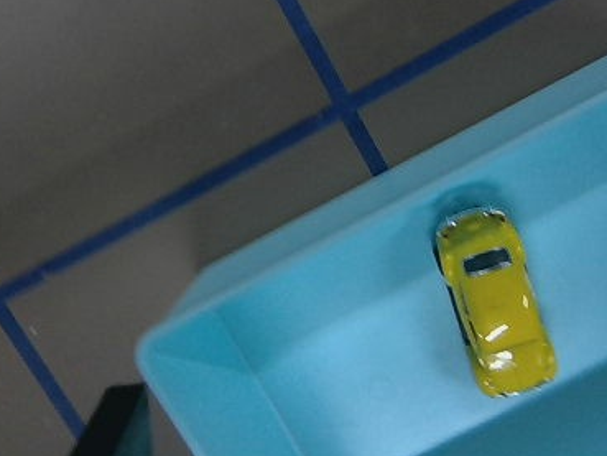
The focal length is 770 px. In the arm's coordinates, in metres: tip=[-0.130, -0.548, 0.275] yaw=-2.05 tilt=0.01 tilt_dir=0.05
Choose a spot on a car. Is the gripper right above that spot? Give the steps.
Car: at (479, 254)
Going straight down, the gripper lands at: (346, 172)
Error right in the image ≈ 0.070 m
Error up in the image ≈ -0.039 m
Image right, in the arm's axes = (cos(yaw), sin(yaw)) = (cos(-2.05), sin(-2.05)) = (-0.461, -0.887)
Image up, in the arm's axes = (-sin(yaw), cos(yaw)) = (0.887, -0.461)
Move = error right · image right + error up · image up = 0.070 · (-0.461, -0.887) + (-0.039) · (0.887, -0.461) = (-0.067, -0.044) m
Target = tip + move = (-0.130, -0.548) + (-0.067, -0.044) = (-0.197, -0.592) m
Distance to move = √((-0.067)² + (-0.044)²) = 0.080 m
Lined up (within 0.02 m)? 0.080 ≥ 0.02, so no
